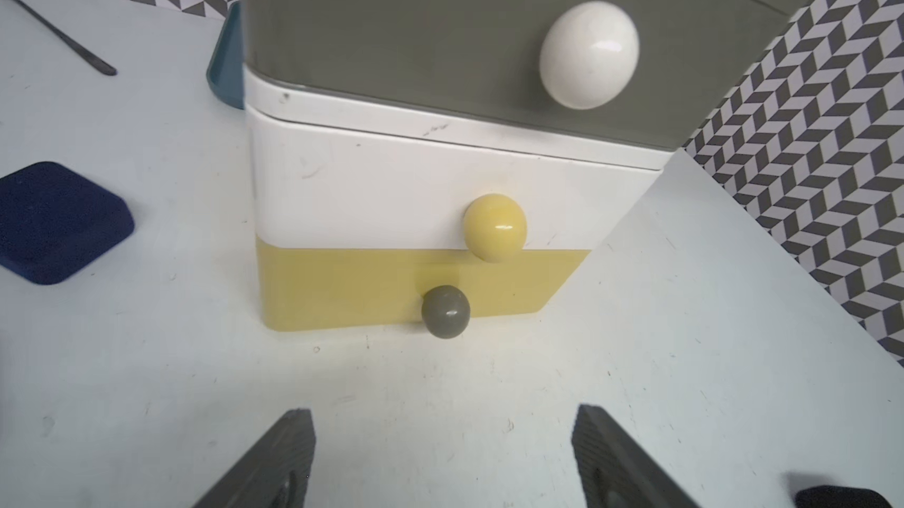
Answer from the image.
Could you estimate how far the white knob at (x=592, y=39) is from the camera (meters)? around 0.106 meters
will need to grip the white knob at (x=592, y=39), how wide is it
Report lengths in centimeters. around 2.8 centimeters
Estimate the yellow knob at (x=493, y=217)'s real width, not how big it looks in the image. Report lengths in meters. around 0.029 meters
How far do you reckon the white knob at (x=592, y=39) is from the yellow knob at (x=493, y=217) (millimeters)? around 75 millimeters
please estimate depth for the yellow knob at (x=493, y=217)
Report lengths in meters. around 0.158 meters
